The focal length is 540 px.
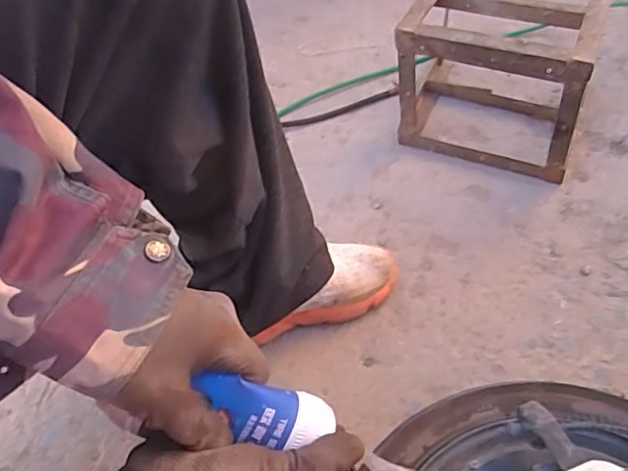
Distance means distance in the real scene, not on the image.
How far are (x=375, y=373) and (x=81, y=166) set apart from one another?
439mm

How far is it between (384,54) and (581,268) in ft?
1.996

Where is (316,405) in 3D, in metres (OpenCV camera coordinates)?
(0.003, 0.117, 0.382)

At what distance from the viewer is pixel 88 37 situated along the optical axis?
34.4 centimetres

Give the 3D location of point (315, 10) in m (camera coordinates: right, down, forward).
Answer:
(0.005, -0.532, 1.249)

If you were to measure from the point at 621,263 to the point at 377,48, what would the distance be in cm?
65.0

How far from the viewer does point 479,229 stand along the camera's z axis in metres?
0.780

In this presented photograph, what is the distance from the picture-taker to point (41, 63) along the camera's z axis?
34.5 centimetres

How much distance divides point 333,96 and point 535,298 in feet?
1.828

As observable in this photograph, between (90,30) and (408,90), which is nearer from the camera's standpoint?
(90,30)

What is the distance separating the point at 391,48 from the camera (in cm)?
108.7

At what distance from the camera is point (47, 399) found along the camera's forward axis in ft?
2.230

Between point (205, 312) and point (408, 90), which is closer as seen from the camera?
point (205, 312)

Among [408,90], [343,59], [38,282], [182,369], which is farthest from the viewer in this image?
[343,59]

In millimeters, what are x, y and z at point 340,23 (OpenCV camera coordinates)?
(61, -488, 1209)

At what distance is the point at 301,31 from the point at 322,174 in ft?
1.590

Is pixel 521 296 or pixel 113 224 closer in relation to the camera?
pixel 113 224

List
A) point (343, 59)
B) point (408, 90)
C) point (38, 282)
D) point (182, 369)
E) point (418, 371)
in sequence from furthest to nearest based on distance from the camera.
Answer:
point (343, 59)
point (408, 90)
point (418, 371)
point (182, 369)
point (38, 282)

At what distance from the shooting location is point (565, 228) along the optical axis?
2.494 ft

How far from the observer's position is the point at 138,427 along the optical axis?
0.381 metres

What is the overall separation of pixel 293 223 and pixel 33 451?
394mm

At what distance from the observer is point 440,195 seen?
830 mm

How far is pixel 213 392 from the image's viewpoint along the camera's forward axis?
35.5cm
